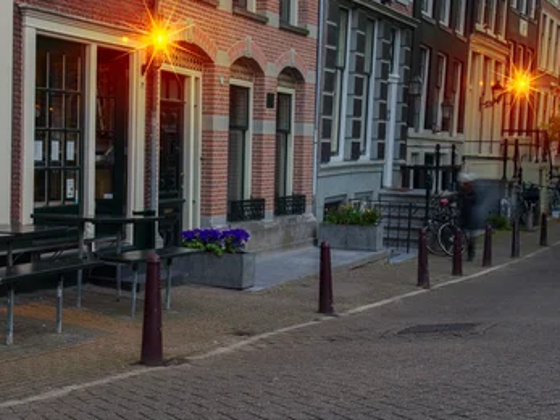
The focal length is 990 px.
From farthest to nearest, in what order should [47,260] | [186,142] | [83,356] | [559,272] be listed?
[559,272], [186,142], [47,260], [83,356]

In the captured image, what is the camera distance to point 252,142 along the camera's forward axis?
662 inches

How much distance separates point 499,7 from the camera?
3438cm

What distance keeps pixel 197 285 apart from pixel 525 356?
5494 mm

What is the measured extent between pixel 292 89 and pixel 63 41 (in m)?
7.17

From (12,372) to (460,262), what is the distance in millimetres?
10367

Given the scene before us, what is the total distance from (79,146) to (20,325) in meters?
3.33

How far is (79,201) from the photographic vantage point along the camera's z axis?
12254 mm

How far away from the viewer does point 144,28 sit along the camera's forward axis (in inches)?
520

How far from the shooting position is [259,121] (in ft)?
55.6

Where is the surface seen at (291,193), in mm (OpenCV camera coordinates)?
(208, -314, 18309)

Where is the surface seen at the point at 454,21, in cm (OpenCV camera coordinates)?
(501, -541, 2858)

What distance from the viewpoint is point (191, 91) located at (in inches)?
583

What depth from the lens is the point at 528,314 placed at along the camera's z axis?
12.0m

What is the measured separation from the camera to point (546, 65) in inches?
1765

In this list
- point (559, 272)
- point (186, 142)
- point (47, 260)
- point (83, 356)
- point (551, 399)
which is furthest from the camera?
point (559, 272)

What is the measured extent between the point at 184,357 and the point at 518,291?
745 cm

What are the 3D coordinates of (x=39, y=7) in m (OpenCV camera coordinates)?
(-2.71, -2.28, 11.05)

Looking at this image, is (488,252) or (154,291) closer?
(154,291)

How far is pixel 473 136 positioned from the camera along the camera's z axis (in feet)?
106

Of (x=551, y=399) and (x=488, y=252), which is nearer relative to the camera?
(x=551, y=399)

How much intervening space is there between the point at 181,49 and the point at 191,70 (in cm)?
53

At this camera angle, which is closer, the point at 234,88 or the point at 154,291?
the point at 154,291
